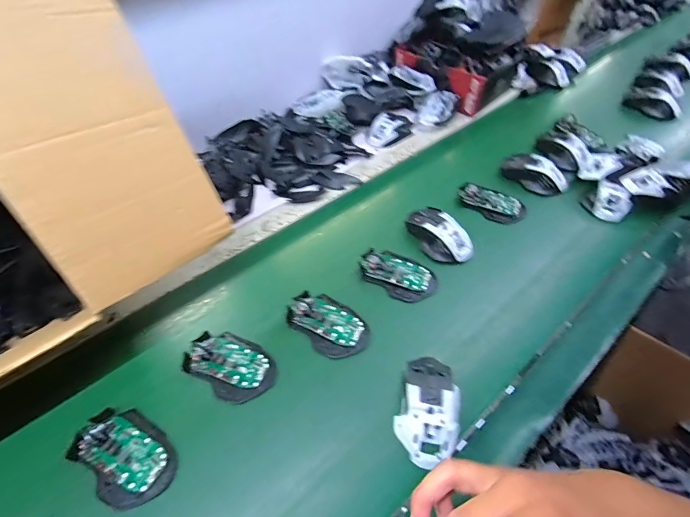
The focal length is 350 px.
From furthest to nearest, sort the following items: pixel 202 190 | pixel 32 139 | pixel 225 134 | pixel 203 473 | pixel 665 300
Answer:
pixel 225 134 → pixel 665 300 → pixel 202 190 → pixel 203 473 → pixel 32 139

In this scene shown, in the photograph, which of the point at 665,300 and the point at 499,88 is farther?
the point at 499,88

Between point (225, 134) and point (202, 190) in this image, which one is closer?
point (202, 190)

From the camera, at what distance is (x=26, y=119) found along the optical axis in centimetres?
33.0

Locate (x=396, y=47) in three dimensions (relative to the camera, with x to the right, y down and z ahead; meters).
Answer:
(0.127, -0.516, 0.864)

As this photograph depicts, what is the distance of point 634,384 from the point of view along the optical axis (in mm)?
702

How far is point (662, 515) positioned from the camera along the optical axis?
0.771ft

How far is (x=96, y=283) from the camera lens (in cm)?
36.6

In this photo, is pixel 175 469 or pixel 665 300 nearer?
pixel 175 469

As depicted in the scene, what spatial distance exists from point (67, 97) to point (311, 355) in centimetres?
38.5

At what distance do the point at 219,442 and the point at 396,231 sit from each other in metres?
0.39

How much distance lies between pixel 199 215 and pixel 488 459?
0.43 meters

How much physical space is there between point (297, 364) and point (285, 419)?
6.6 centimetres

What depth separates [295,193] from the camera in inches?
25.62

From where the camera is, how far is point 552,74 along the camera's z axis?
90.1cm

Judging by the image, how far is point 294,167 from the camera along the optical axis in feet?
2.25

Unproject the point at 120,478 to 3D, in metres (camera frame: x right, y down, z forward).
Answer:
(-0.232, 0.227, 0.363)

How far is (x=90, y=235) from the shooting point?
366mm

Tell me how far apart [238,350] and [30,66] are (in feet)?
1.18

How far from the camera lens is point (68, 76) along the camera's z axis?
35.2 cm

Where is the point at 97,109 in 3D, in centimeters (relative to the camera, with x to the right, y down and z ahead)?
(-25.9, -15.6, 36.8)

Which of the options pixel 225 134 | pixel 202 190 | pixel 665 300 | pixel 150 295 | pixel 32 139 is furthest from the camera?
pixel 225 134

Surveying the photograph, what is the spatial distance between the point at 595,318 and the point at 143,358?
0.61 m
